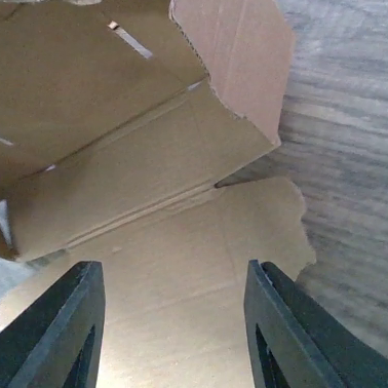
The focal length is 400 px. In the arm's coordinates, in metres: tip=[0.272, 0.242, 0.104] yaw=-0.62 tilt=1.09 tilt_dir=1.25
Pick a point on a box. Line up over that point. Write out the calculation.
Box: pixel (181, 265)
Where the gripper would land: (285, 333)
Gap right in the picture ~ -0.047 m
Gap up in the picture ~ 0.034 m
Picture right, in the arm's axes = (cos(yaw), sin(yaw)) = (cos(-0.62), sin(-0.62)) = (0.814, -0.581)
Picture up, in the arm's axes = (-sin(yaw), cos(yaw)) = (0.581, 0.814)
Move = gap right * picture right + gap up * picture up = -0.047 * (0.814, -0.581) + 0.034 * (0.581, 0.814) = (-0.019, 0.055) m
Target = tip + move = (0.272, 0.242) + (-0.019, 0.055) = (0.253, 0.297) m
Distance to move = sqrt((-0.019)**2 + 0.055**2) = 0.058 m
Lined up to begin with (within 0.02 m)? 0.058 >= 0.02, so no
